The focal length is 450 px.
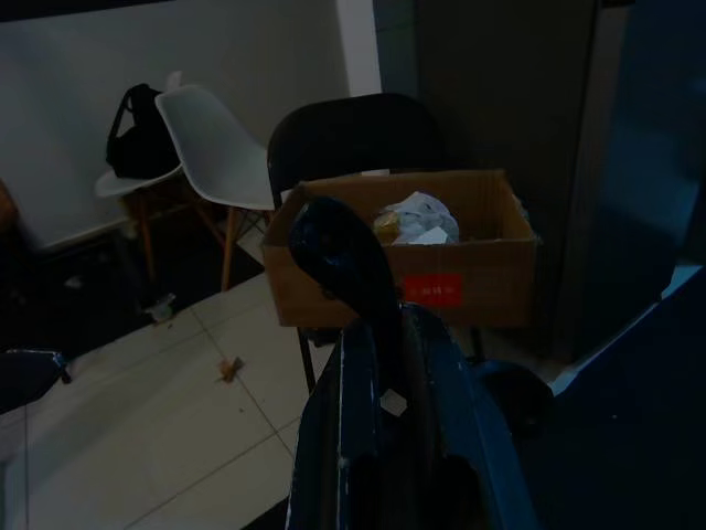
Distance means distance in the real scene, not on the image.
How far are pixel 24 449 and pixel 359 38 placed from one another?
129.5 centimetres

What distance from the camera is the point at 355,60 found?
41.75 inches

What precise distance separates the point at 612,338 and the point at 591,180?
18.46 inches

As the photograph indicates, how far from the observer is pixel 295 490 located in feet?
0.23

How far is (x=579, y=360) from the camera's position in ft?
3.47

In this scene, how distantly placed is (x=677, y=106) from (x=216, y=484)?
1210 millimetres

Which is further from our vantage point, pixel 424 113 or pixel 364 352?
pixel 424 113

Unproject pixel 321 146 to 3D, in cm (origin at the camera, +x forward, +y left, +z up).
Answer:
(95.5, 6.5, 23.5)

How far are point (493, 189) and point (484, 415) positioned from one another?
0.85 metres

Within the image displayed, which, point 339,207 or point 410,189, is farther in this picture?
point 410,189

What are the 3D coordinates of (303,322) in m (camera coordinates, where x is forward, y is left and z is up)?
(0.787, 0.085, -0.115)

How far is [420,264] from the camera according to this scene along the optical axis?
70.0 cm

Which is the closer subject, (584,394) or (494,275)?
(494,275)

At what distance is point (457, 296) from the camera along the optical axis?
0.72 meters

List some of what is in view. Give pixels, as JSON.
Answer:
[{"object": "white chair", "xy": [211, 149]}]

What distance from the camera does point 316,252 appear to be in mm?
94

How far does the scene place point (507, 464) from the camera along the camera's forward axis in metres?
0.06

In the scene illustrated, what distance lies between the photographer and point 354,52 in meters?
1.05
